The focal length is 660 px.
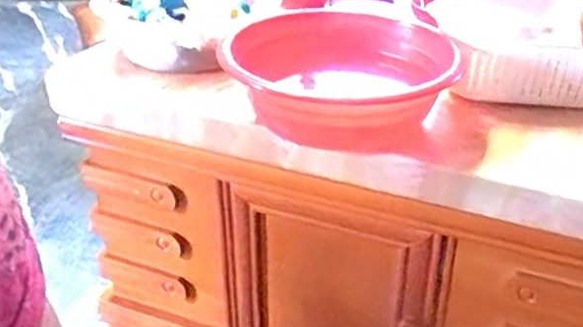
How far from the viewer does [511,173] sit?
30.67 inches

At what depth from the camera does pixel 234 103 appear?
2.930 ft

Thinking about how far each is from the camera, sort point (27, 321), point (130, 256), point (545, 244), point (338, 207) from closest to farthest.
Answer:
point (27, 321) < point (545, 244) < point (338, 207) < point (130, 256)

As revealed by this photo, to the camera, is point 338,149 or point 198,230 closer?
point 338,149

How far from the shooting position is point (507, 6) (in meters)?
0.91

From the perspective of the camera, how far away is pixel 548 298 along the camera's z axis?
33.09 inches

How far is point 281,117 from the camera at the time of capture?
2.690ft

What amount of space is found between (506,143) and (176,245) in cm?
55.0

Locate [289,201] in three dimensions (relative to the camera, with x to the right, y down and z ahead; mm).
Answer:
(-3, 54, 931)

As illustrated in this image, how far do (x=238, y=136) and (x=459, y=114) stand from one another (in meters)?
0.31

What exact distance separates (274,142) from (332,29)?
9.36 inches

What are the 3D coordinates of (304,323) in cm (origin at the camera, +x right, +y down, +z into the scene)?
(2.1, 26.2, 107.8)

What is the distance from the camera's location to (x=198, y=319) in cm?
114.6

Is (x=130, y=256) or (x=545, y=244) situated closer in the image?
(x=545, y=244)

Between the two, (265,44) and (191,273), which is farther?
(191,273)

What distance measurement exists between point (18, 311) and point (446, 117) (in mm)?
682

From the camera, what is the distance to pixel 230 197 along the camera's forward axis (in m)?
0.99

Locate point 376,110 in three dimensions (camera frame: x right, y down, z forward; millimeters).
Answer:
(94, -59, 727)

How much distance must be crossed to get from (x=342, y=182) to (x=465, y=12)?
0.35m

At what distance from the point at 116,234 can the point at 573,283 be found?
736mm

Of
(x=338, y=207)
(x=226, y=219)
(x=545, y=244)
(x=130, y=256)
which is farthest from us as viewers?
(x=130, y=256)

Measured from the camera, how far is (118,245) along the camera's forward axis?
3.784 feet

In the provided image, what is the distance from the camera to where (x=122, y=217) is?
3.645 feet
